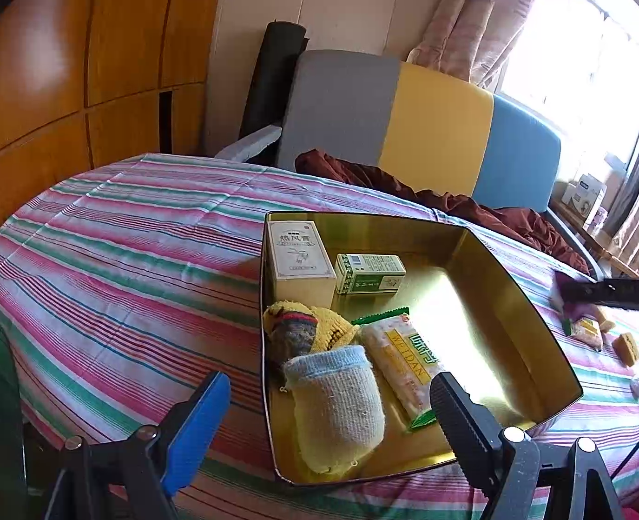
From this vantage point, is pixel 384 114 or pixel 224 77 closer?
pixel 384 114

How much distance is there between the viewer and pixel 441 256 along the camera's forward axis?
1.272 ft

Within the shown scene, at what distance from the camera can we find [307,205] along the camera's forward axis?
454mm

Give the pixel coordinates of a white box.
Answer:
(299,252)

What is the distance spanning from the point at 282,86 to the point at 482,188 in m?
0.87

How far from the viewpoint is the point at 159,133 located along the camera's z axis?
959 mm

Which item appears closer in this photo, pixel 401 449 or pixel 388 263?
pixel 401 449

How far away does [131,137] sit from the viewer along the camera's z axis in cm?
80.3

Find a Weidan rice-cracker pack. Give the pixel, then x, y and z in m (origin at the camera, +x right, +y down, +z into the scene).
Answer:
(405, 364), at (0.067, 0.080, 0.203)

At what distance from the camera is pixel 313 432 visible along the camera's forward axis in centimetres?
13.8

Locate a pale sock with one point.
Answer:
(336, 401)

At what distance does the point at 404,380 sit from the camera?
0.633 ft

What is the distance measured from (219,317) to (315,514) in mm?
189

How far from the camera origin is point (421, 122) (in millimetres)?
904

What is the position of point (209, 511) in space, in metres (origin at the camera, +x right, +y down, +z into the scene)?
(-0.073, 0.155, 0.118)

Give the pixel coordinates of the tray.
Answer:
[493,310]

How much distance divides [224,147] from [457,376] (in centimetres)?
145.4

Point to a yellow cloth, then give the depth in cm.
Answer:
[322,331], 20.2 cm

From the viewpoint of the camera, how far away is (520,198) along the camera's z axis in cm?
92.9

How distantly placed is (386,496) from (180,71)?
4.587 feet

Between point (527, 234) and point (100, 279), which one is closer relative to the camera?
point (100, 279)

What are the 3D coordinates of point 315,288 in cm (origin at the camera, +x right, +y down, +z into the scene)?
(-0.3, 2.4, 24.1)

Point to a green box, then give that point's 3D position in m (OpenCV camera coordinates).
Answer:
(371,273), at (0.052, 0.014, 0.288)
